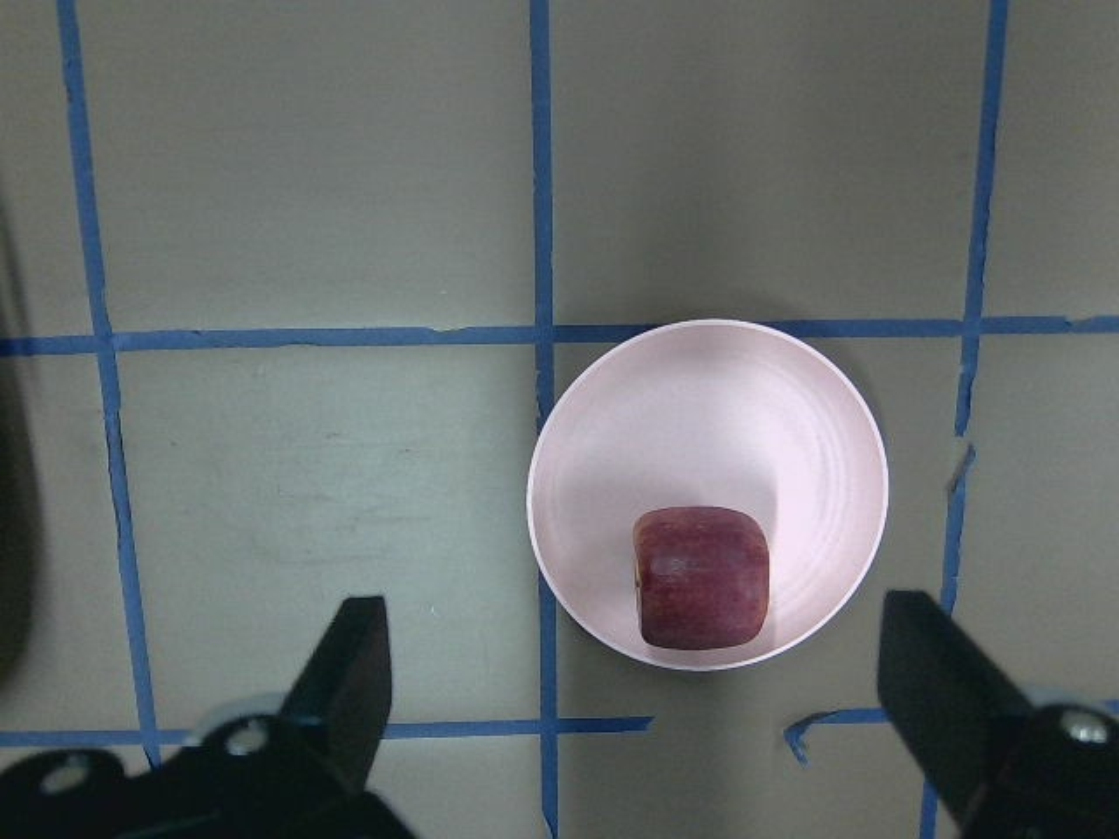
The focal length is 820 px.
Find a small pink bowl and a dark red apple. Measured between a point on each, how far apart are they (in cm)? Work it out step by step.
Small pink bowl: pixel (701, 411), depth ≈ 46.0 cm
Dark red apple: pixel (701, 554), depth ≈ 39.9 cm
Gap in the image plane ≈ 7.1 cm
Depth gap = 46.0 − 39.9 = 6.1 cm
Total distance = √(gap in the image plane² + depth gap²) = √(7.1² + 6.1²) = 9.4 cm
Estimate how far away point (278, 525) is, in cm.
46.8
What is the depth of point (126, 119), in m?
0.425
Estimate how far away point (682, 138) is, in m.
0.436
